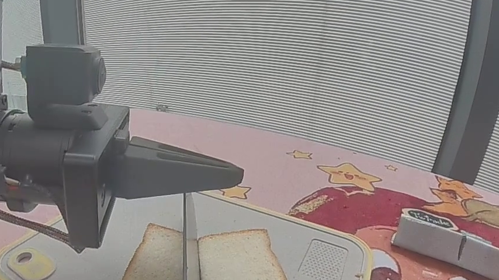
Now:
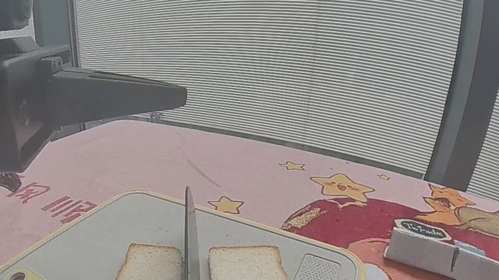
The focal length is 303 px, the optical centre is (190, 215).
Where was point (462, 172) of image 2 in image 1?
[468, 170]
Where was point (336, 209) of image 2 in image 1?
[343, 196]
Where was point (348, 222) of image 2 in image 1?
[355, 209]
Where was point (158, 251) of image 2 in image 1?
[174, 235]
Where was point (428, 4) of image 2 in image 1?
[436, 0]
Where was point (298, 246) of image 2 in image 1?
[306, 231]
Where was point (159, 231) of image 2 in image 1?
[167, 216]
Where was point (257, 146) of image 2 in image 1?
[264, 136]
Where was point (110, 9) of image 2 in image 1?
[117, 0]
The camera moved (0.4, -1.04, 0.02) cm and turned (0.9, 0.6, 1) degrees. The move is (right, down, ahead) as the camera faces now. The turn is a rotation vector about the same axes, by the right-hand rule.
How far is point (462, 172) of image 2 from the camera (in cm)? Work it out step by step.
In image 1: (468, 170)
Lens distortion: too large to triangulate
Depth ≈ 54.1 cm
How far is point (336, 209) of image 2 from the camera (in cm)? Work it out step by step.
In image 1: (343, 196)
Lens distortion: too large to triangulate
Depth ≈ 31.9 cm
